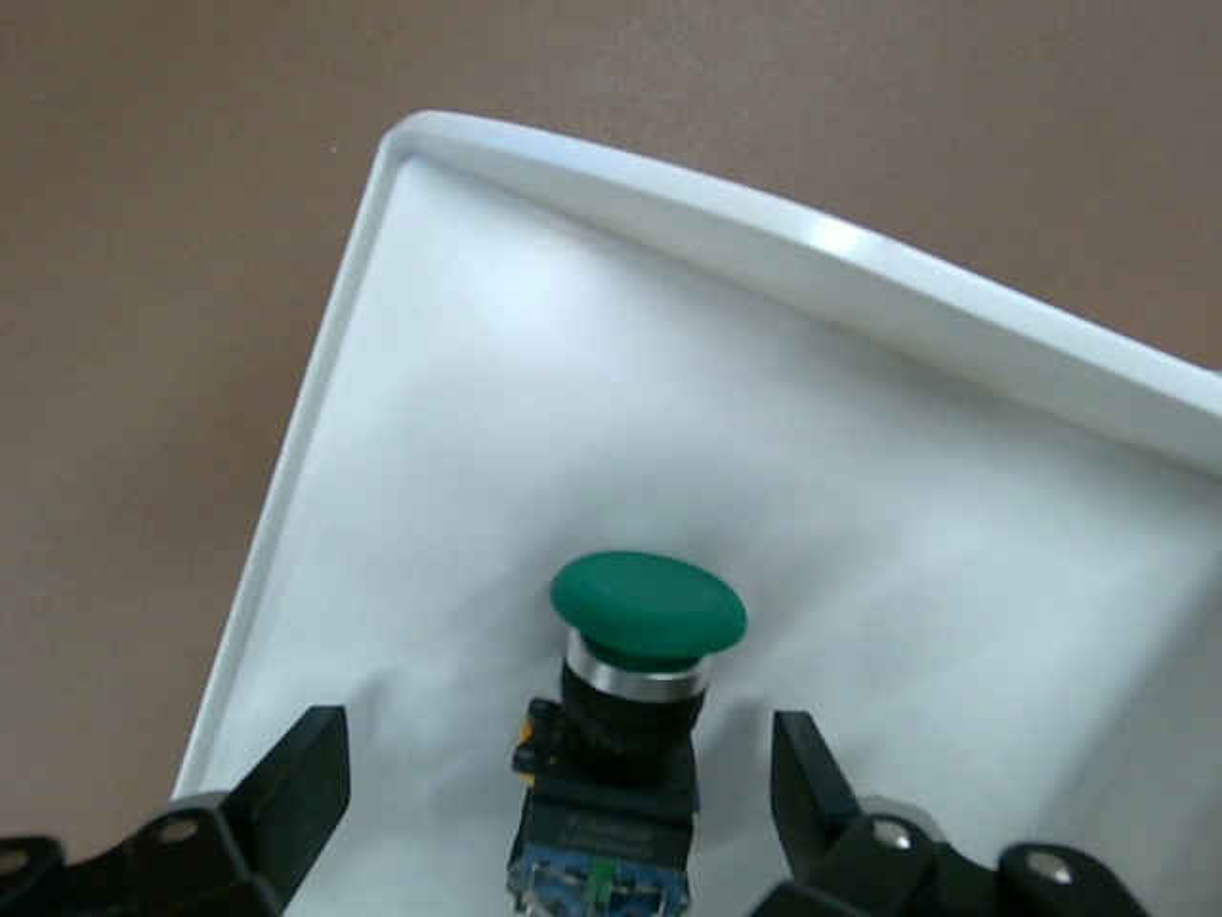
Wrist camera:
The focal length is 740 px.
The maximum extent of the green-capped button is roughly 3.7 centimeters.
